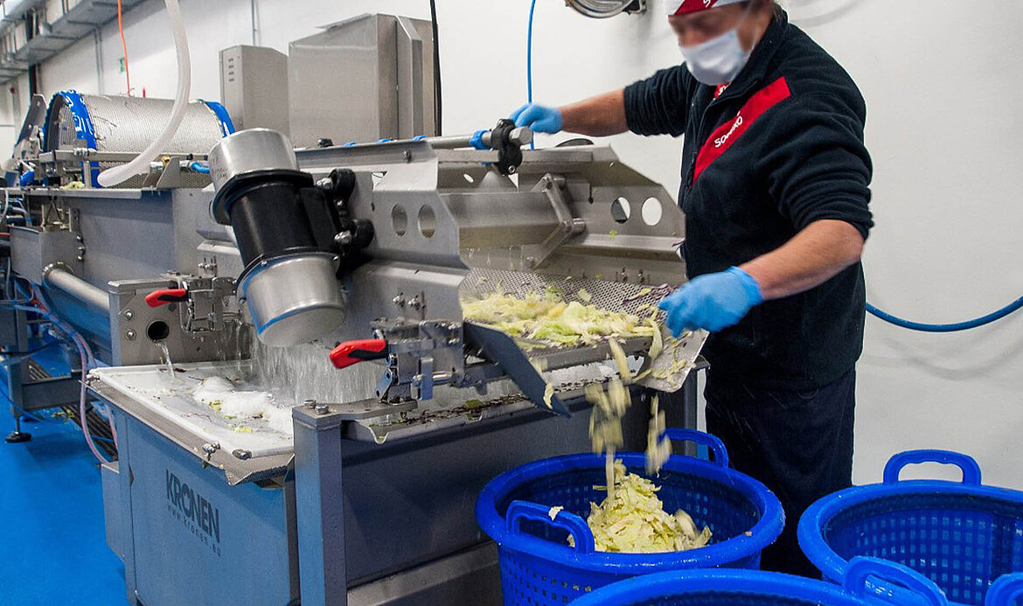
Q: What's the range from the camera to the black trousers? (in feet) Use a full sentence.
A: From the lens, the black trousers are about 6.9 ft away.
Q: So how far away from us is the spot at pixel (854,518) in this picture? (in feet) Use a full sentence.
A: From where the picture was taken, the spot at pixel (854,518) is about 5.8 ft away.
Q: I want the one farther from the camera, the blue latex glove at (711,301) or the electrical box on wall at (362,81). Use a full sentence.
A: Of the pair the blue latex glove at (711,301) and the electrical box on wall at (362,81), the one farther out is the electrical box on wall.
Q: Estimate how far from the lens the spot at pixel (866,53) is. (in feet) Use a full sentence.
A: The distance between the camera and the spot at pixel (866,53) comes out to 8.9 ft.
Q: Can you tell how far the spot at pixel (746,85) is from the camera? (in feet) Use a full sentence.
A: The camera sees the spot at pixel (746,85) at a depth of 6.7 ft.
